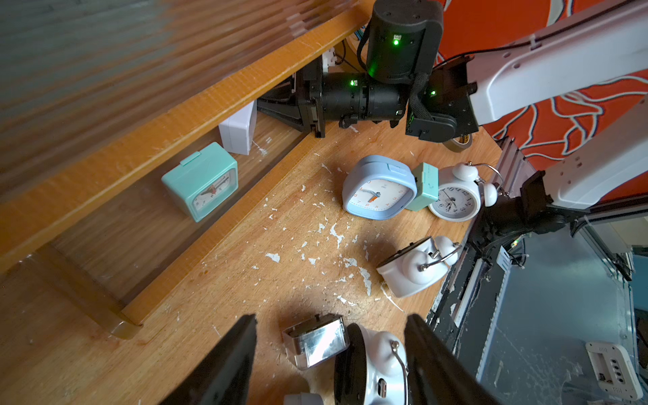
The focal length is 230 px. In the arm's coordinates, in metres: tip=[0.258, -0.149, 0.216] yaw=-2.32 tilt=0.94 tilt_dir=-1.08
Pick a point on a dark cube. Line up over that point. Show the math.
Dark cube: pixel (313, 342)
Where the gripper would land: (259, 308)
Gap right in the image ~ 0.047 m
Gap up in the image ~ -0.027 m
Image right, in the arm's axes = (cos(yaw), sin(yaw)) = (cos(-2.32), sin(-2.32)) = (-0.681, -0.732)
Image up, in the arm's axes = (-sin(yaw), cos(yaw)) = (0.732, -0.681)
Move = gap right * image right + gap up * image up = 0.047 * (-0.681, -0.732) + (-0.027) * (0.732, -0.681) = (-0.052, -0.016) m
Goal = tip + move = (0.258, -0.149) + (-0.052, -0.016) = (0.206, -0.165) m
Length of the move = sqrt((-0.052)**2 + (-0.016)**2) = 0.054 m
Lined up before moving (within 0.02 m)? 0.054 >= 0.02, so no
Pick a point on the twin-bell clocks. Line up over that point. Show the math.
Twin-bell clocks: pixel (368, 368)
Where the gripper would land: (259, 308)
Gap right in the image ~ 0.090 m
Gap up in the image ~ -0.046 m
Image right, in the arm's axes = (cos(yaw), sin(yaw)) = (cos(-2.32), sin(-2.32)) = (-0.681, -0.732)
Image up, in the arm's axes = (-sin(yaw), cos(yaw)) = (0.732, -0.681)
Move = gap right * image right + gap up * image up = 0.090 * (-0.681, -0.732) + (-0.046) * (0.732, -0.681) = (-0.095, -0.035) m
Goal = tip + move = (0.258, -0.149) + (-0.095, -0.035) = (0.163, -0.184) m
Length of the move = sqrt((-0.095)**2 + (-0.035)**2) = 0.101 m
Lined up before moving (within 0.02 m)? 0.101 >= 0.02, so no
